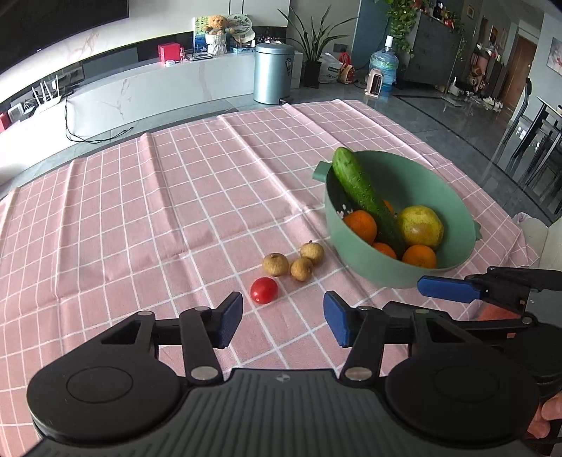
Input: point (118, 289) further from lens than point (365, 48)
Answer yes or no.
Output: No
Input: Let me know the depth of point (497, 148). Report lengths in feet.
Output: About 5.9 feet.
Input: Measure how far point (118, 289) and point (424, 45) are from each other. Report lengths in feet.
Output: Looks like 10.3 feet.
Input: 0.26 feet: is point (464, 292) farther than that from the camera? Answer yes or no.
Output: Yes
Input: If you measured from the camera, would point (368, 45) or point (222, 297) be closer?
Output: It looks like point (222, 297) is nearer.
